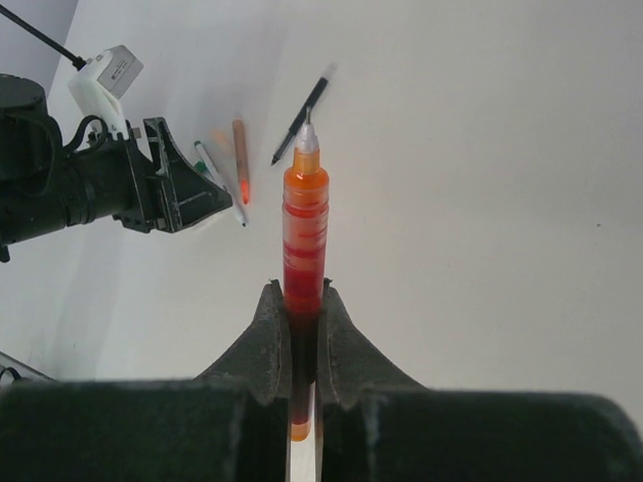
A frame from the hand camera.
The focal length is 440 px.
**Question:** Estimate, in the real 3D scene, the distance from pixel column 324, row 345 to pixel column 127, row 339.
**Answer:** about 48.6 cm

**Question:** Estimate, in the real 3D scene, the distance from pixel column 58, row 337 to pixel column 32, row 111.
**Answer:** about 38.3 cm

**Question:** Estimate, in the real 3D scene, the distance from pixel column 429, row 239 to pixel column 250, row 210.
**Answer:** about 19.3 cm

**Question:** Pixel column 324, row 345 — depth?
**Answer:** about 9.2 cm

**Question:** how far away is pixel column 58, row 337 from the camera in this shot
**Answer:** about 56.8 cm

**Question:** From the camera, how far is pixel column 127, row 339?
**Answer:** about 51.1 cm

